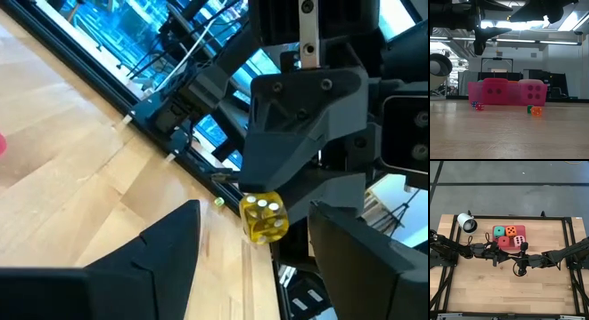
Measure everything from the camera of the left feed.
The small yellow die at (262,218) lies at roughly 10.3 cm from the camera.
